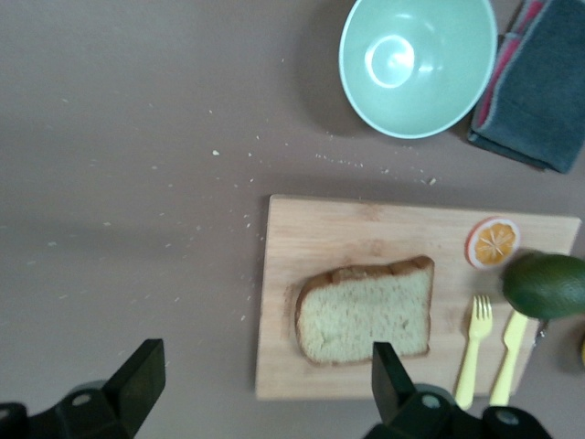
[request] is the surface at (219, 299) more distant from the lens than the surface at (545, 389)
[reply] Nope
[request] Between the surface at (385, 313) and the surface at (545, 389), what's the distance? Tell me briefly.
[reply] About 290 mm, straight-line.
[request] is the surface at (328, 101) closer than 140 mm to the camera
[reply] Nope
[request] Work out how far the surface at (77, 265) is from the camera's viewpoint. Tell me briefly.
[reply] Maybe 338 mm.
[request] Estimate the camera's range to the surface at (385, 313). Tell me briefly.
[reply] Approximately 359 mm.
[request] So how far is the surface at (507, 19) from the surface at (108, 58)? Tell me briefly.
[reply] It comes to 342 mm.
